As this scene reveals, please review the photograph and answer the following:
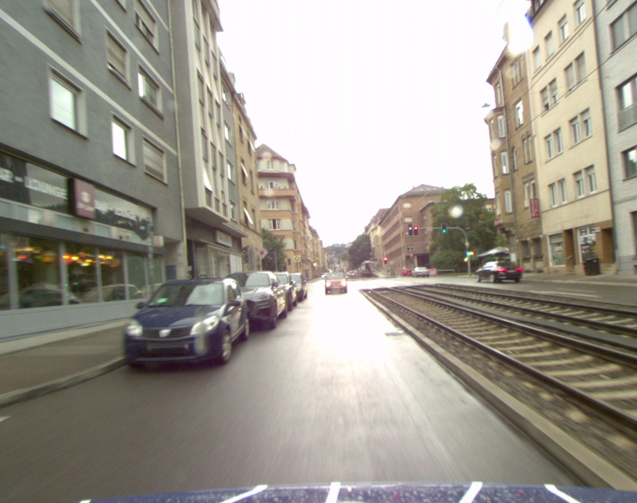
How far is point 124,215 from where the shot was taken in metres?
14.3

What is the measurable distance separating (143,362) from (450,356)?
5296mm

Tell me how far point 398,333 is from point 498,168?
3253 centimetres

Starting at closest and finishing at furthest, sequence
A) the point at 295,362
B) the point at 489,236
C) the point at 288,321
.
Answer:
the point at 295,362
the point at 288,321
the point at 489,236

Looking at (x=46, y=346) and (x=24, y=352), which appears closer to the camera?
(x=24, y=352)

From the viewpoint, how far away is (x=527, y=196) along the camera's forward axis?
3435 cm

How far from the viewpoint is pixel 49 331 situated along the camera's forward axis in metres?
9.80

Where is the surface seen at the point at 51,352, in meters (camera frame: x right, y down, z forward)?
(-5.70, 2.19, 9.13)

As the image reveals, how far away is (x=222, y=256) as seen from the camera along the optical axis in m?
27.0

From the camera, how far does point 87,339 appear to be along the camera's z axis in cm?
1093

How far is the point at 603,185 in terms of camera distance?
79.9 feet

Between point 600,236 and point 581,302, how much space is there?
15056 mm

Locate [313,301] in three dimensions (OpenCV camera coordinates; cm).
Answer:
(-24, 288, 2377)

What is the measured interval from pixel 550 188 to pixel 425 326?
80.3 ft

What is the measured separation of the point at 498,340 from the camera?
9015 millimetres

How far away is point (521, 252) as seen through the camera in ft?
118

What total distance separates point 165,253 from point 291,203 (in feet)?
181

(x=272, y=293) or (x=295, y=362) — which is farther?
(x=272, y=293)

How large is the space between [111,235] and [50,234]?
357 centimetres

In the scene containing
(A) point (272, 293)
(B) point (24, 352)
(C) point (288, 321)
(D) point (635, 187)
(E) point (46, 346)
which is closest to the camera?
(B) point (24, 352)

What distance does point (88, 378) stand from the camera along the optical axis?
6.68 metres

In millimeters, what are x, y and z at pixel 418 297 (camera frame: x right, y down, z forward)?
(5006, 2310, 20462)

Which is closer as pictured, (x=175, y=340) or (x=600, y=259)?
(x=175, y=340)
